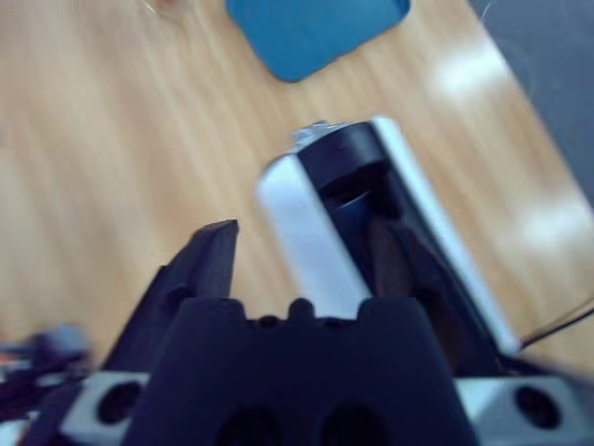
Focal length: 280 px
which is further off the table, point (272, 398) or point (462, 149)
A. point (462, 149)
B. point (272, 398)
B
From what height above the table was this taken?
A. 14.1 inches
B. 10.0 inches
A
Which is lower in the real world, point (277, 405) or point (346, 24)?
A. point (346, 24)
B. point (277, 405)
A
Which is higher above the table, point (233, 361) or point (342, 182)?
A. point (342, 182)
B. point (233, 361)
B
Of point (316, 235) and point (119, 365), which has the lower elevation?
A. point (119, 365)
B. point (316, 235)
B
